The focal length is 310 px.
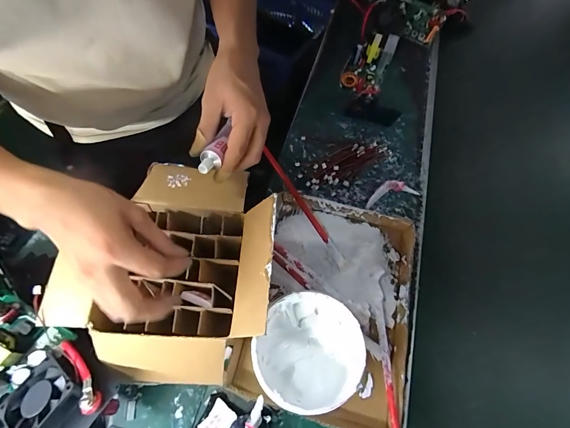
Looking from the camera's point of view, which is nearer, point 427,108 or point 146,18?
point 146,18

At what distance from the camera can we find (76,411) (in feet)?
0.977

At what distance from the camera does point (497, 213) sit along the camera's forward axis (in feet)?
3.481

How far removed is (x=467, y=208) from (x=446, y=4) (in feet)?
2.294

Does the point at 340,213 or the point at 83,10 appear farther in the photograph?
the point at 340,213

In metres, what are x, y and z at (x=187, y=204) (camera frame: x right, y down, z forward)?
(-0.126, -0.013, 0.397)

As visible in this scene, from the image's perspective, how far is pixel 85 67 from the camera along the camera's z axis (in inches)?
13.20

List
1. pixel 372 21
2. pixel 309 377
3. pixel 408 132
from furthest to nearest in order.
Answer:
pixel 372 21
pixel 408 132
pixel 309 377

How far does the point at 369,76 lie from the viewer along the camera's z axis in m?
0.725

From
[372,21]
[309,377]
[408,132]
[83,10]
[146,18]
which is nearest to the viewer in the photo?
[83,10]

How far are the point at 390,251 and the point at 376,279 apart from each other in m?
0.066

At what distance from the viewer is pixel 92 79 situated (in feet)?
1.152

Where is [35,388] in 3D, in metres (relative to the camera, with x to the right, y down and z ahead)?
(-0.246, 0.172, 0.303)

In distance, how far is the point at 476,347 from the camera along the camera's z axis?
101.0 centimetres

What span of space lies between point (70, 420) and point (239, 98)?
14.12 inches

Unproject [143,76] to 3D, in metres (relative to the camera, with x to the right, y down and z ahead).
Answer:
(-0.175, -0.170, 0.380)

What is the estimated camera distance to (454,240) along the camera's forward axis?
1.170 meters

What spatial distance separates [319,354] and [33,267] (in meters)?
0.441

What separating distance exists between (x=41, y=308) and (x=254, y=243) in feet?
0.789

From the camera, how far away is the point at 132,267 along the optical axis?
24.8cm

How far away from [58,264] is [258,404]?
0.915 ft

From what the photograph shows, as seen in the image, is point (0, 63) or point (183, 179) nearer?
point (0, 63)

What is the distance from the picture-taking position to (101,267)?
0.244 meters
